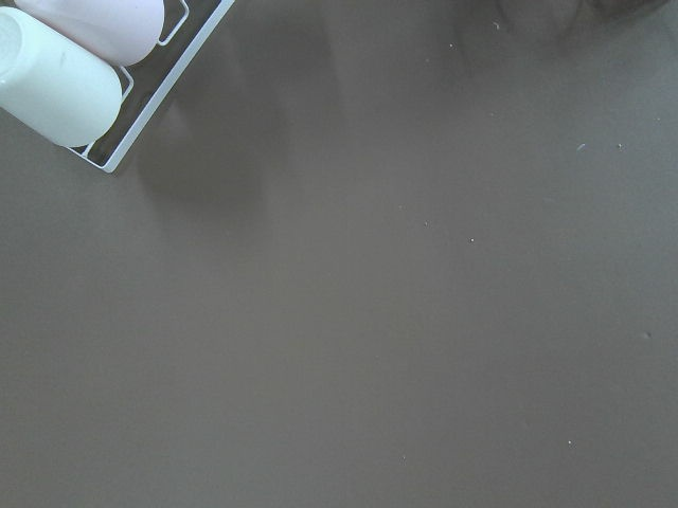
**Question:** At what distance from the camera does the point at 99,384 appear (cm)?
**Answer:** 41.7 cm.

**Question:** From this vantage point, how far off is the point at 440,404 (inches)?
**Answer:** 16.0 in.

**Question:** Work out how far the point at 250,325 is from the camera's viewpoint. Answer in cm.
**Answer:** 42.1 cm.

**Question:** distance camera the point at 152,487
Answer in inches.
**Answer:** 15.9 in.

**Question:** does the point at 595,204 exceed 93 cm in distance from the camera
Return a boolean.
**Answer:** False

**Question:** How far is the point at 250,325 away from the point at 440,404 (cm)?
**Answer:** 17.2 cm.

